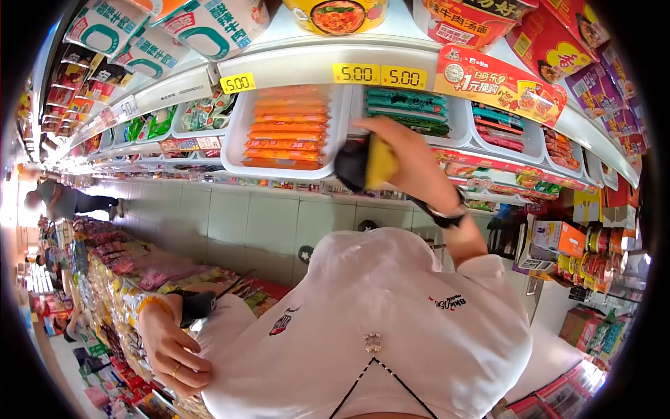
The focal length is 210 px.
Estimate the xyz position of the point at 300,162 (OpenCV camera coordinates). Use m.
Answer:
(-0.054, -0.078, 0.395)

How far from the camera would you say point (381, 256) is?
0.39m

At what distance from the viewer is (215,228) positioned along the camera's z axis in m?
1.58

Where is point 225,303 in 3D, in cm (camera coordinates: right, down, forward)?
(-17.9, 17.1, 31.1)

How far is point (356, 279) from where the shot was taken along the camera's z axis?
312 mm

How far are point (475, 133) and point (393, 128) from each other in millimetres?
248

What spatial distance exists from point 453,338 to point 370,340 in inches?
3.62

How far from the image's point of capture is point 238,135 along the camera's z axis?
1.355ft

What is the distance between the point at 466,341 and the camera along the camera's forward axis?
154 mm

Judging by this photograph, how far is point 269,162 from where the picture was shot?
1.325ft

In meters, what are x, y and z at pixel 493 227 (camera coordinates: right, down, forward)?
(1.249, 0.172, 1.275)

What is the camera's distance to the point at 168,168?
1.02 meters

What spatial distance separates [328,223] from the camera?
149.4cm

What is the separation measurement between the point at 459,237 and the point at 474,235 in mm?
33

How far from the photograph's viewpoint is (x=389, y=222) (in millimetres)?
1425
